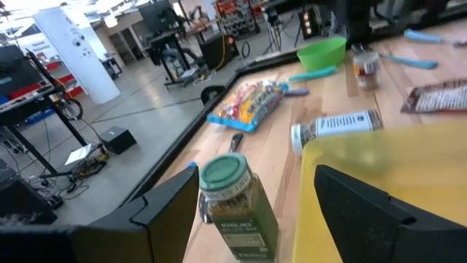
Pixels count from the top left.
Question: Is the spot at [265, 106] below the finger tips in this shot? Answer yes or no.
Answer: No.

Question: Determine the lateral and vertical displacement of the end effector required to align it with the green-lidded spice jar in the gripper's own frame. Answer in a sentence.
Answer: Move 0.6 cm to the left and 7.2 cm down to align with the green-lidded spice jar.

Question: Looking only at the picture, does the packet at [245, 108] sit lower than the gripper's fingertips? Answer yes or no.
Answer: No.

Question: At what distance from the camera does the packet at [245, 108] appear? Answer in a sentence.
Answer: It's about 45.5 cm away.

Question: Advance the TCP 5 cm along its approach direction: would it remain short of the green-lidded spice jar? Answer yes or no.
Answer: yes

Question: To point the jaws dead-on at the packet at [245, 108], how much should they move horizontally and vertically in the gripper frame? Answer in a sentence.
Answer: In the tool frame, pointing the fingers straight at the packet at [245, 108] calls for a shift of 0.8 cm to the right and 5.4 cm down.

